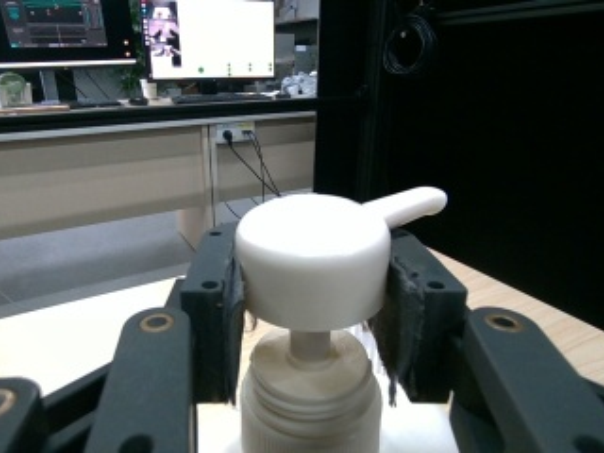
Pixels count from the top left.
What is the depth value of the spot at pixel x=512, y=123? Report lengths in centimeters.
~114.9 cm
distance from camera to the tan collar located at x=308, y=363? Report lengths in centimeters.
~8.9 cm
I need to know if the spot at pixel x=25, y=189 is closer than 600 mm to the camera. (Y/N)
N
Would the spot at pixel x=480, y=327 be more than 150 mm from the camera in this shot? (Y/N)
N
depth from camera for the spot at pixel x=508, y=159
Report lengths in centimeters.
~117.8 cm
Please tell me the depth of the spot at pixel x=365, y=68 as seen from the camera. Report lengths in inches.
~55.8 in
